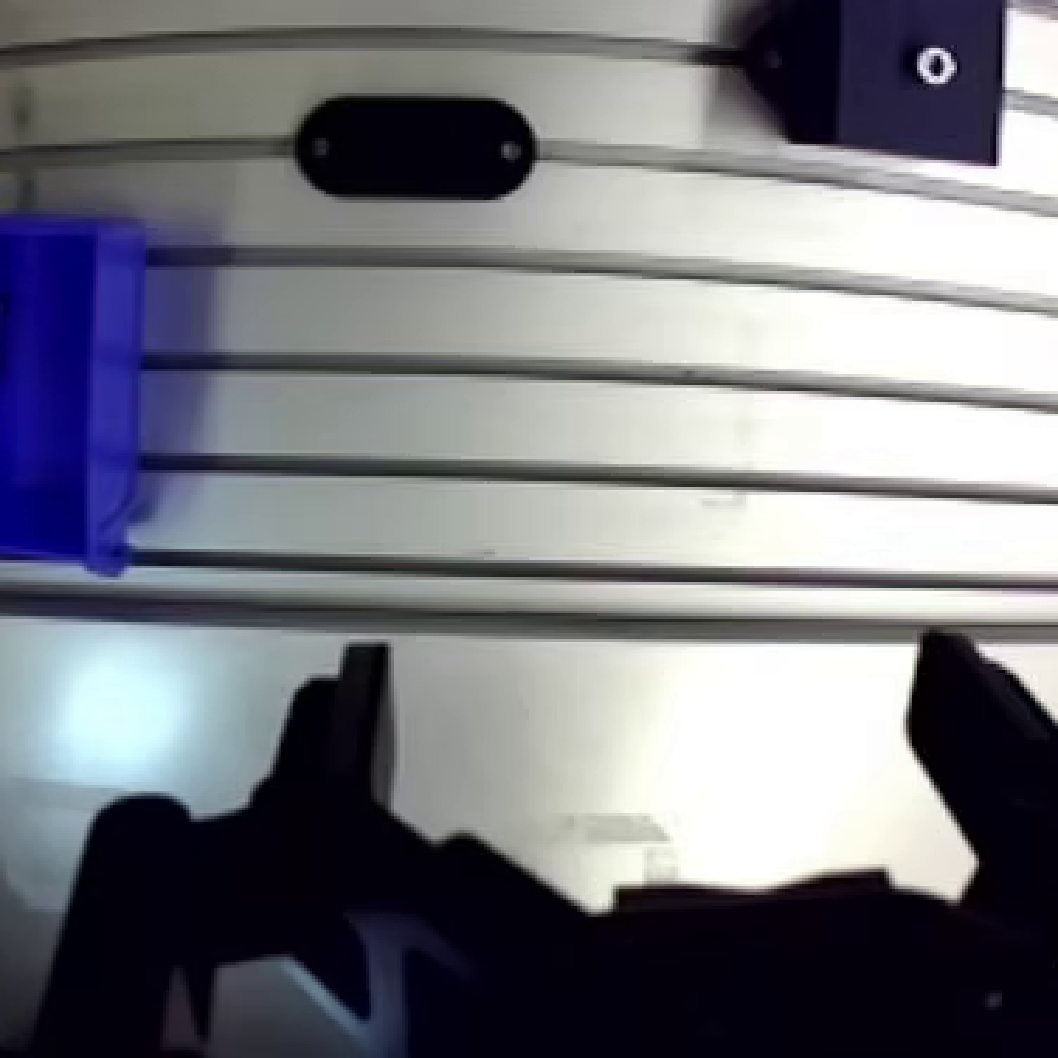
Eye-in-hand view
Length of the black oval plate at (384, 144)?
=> Roughly 10.4 centimetres.
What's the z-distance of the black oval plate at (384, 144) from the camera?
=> Maybe 44.5 centimetres.
